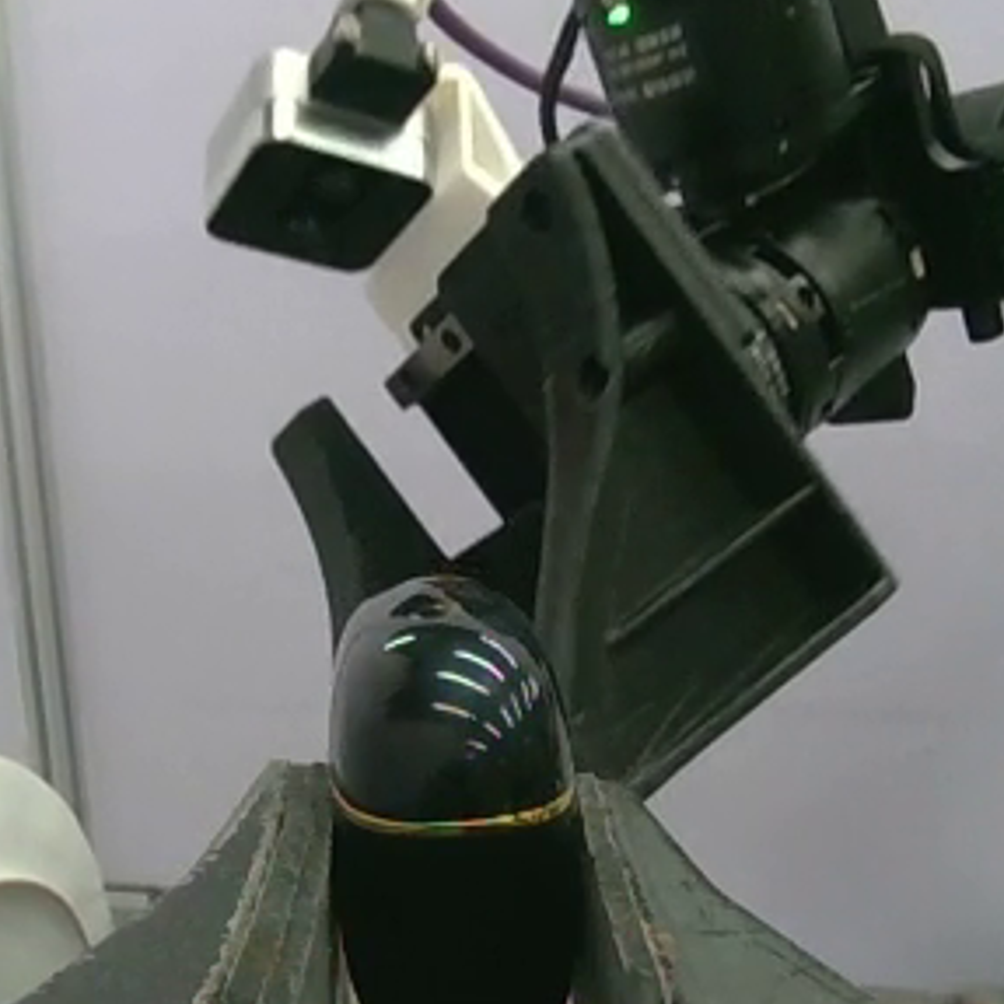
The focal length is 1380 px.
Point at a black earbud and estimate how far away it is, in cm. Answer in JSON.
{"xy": [460, 841], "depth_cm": 12.0}
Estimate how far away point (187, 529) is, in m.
1.001
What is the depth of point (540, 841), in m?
0.123
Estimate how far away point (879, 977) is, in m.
0.867
